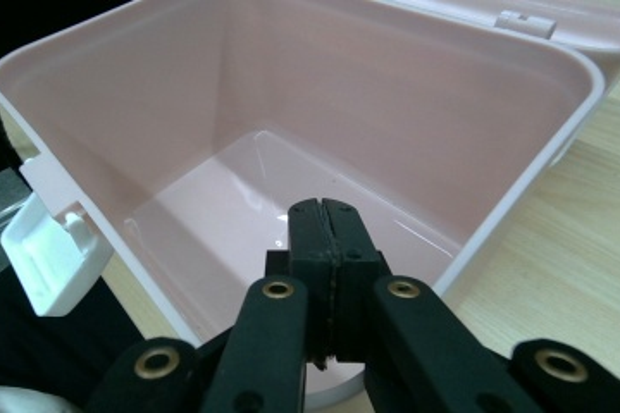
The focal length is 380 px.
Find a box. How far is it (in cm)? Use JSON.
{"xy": [403, 95], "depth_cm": 19.4}
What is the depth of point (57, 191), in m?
0.12
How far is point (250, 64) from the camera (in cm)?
27.1
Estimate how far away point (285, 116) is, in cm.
29.2
